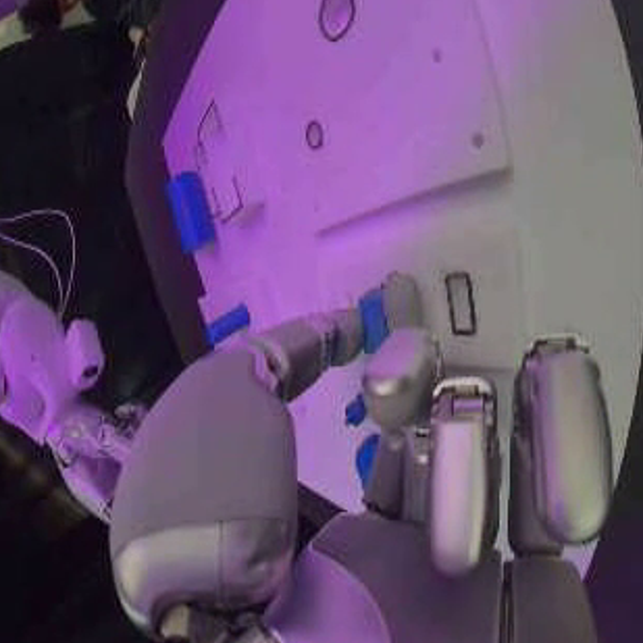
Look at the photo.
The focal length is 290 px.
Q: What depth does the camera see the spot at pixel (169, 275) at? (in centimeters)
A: Estimated at 47.7 centimeters.
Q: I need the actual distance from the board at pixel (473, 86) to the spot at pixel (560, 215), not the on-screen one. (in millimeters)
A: Roughly 51 millimeters in a straight line.
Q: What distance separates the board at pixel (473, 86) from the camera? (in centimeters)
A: About 8.5 centimeters from the camera.
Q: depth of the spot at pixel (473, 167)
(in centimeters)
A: The camera is 9.6 centimeters from the spot at pixel (473, 167).
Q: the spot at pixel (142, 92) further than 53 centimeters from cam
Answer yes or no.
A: no
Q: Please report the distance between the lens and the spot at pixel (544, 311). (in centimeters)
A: The camera is 9.5 centimeters from the spot at pixel (544, 311).
